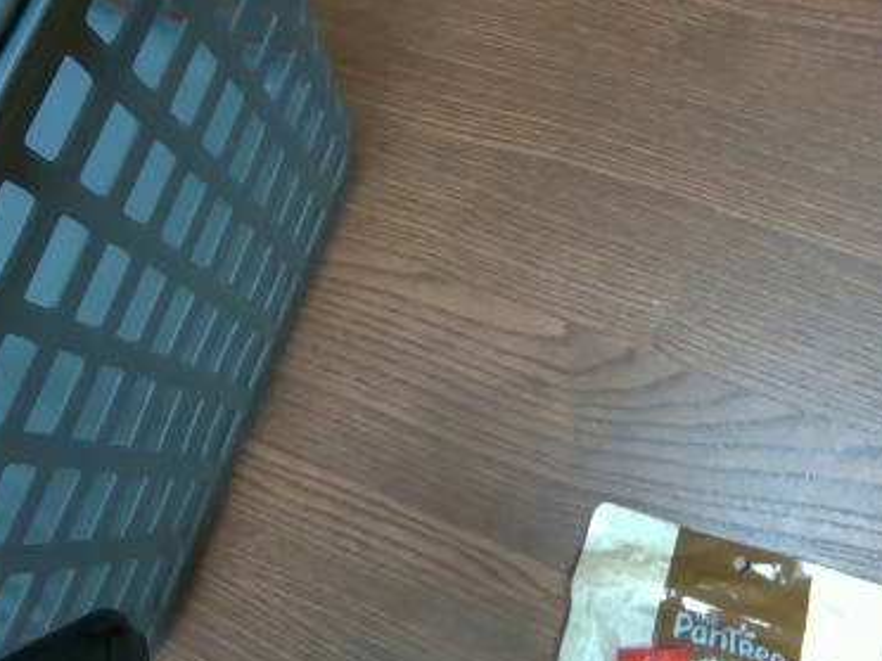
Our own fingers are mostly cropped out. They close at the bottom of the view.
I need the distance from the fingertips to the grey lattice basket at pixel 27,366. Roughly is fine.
19 centimeters

